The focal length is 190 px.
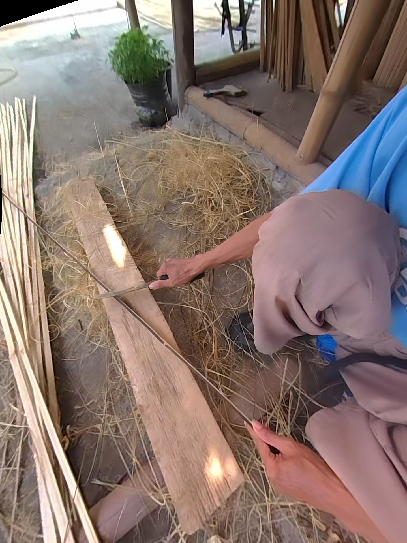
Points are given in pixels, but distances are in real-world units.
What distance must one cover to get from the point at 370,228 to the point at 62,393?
714 millimetres

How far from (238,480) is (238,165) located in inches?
36.47

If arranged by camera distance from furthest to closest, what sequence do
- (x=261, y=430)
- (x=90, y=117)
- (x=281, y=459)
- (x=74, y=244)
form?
(x=90, y=117) > (x=74, y=244) > (x=261, y=430) > (x=281, y=459)

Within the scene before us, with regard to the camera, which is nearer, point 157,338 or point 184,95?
point 157,338

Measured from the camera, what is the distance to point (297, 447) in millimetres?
315

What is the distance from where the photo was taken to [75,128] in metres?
1.221

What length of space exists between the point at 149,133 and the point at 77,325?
1.116 m

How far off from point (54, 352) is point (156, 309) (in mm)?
331

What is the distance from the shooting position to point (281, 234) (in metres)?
0.171

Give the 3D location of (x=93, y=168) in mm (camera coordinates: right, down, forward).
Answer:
(-536, -500, 947)

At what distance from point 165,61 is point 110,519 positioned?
178.6 cm

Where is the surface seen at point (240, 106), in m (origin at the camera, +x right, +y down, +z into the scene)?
(0.169, -0.747, 0.884)

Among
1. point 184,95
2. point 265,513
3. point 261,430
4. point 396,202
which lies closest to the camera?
point 396,202

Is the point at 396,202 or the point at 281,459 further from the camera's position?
the point at 281,459

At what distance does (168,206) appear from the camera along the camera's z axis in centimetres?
83.0

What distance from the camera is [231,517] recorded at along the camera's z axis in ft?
1.313

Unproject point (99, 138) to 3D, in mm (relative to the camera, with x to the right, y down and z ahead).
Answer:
(-640, -818, 1195)

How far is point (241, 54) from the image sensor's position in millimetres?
1074

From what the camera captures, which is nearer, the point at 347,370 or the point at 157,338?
the point at 347,370

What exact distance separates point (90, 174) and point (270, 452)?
116.9cm

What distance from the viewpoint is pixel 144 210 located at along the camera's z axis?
803 millimetres

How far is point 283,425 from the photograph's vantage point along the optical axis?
43.8cm

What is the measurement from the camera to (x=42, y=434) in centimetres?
42.7
